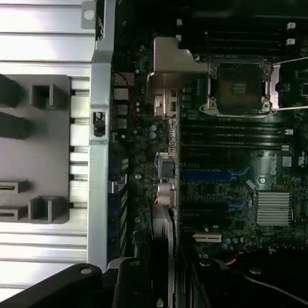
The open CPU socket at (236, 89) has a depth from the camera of 38.2 cm.
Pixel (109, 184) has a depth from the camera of 24.1 cm.
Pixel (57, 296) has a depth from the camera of 8.4 cm.
